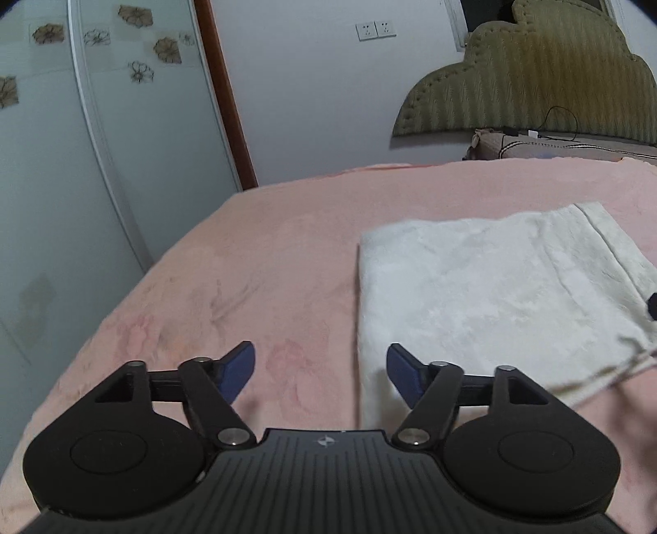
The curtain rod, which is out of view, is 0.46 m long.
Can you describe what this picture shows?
A black gripper is in front of a bed with a pink cover and a folded white cloth, with sliding doors on the left and a scalloped headboard at the back.

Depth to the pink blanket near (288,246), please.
40.6 cm

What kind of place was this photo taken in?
It was taken in a bedroom.

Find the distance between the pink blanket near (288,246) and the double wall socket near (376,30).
129.3 cm

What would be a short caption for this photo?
Folded white cloth on a bed

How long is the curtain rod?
0.46 m

